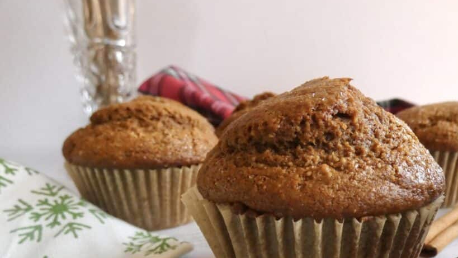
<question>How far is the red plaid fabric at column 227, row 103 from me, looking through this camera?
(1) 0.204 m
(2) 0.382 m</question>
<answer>(2)</answer>
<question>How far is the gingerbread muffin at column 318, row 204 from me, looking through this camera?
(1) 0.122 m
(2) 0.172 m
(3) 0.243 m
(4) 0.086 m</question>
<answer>(2)</answer>
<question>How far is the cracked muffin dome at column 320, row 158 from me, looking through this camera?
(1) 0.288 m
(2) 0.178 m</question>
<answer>(2)</answer>
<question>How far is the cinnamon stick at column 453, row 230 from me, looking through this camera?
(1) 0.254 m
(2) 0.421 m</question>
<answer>(1)</answer>
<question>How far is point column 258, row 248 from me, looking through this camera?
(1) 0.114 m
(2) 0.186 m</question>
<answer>(2)</answer>
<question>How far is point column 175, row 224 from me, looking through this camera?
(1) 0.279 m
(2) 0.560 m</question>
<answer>(1)</answer>
